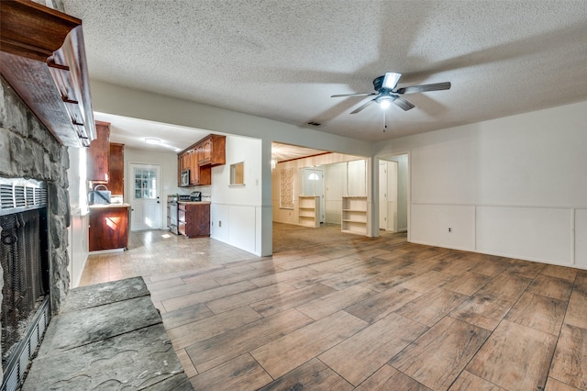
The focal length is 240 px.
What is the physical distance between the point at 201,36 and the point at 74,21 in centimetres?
152

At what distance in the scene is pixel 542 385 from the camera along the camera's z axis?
1331 millimetres

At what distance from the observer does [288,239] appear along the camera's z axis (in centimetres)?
578

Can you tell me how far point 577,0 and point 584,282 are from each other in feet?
9.94

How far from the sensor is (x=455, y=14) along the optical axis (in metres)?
1.71

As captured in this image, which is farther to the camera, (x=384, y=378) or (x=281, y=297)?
(x=281, y=297)

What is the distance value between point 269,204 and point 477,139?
3.84m

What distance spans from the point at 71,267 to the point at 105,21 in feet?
7.12

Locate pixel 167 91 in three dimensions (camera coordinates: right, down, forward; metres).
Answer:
(-1.53, -1.27, 2.96)

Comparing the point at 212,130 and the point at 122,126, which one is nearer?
the point at 212,130

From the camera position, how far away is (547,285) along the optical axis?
8.98 feet

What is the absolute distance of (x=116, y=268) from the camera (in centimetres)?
339

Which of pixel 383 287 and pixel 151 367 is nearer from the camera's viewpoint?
pixel 151 367

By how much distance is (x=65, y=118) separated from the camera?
1.19 meters

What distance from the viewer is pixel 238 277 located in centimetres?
300

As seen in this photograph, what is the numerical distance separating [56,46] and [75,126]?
79 centimetres

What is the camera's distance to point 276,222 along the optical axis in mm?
9383

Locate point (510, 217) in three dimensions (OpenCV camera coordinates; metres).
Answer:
(3.54, 0.35, 3.97)

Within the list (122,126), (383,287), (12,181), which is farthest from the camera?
(122,126)

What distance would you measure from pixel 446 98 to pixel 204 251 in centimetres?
445

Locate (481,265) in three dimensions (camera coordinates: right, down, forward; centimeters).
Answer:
(271, 101, 351)

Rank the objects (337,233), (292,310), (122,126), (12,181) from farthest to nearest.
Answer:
(337,233) > (122,126) > (292,310) > (12,181)

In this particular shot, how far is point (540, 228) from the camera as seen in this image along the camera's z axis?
368 centimetres
